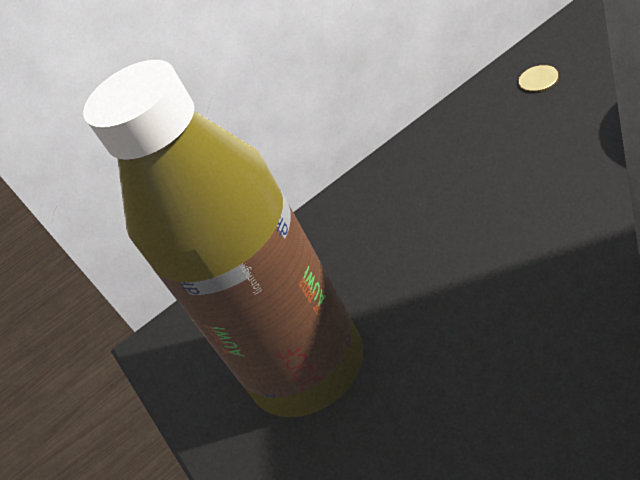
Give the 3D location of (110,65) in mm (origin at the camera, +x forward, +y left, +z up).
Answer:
(660, 166, 138)

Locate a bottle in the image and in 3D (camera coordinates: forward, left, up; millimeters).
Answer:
(225, 243), at (260, 29, -1)

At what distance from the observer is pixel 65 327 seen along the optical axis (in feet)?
6.059

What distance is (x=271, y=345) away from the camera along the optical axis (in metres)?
0.295

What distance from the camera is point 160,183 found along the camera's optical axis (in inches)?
9.89

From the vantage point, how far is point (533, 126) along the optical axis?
1.279ft

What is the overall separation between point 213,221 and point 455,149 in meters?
0.176

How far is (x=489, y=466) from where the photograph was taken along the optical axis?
28.5cm

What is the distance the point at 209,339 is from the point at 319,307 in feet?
0.136

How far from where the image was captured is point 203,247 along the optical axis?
0.259 meters

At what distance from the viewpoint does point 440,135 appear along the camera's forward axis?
0.409 metres

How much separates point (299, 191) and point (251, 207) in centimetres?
56.3

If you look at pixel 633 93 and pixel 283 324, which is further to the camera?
pixel 283 324

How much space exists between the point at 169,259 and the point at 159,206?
19mm

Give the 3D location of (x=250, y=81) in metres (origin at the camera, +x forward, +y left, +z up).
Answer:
(0.735, 0.061, 0.139)

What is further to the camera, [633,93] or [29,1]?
[29,1]

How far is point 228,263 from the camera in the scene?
10.46 inches

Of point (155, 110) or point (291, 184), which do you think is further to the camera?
point (291, 184)
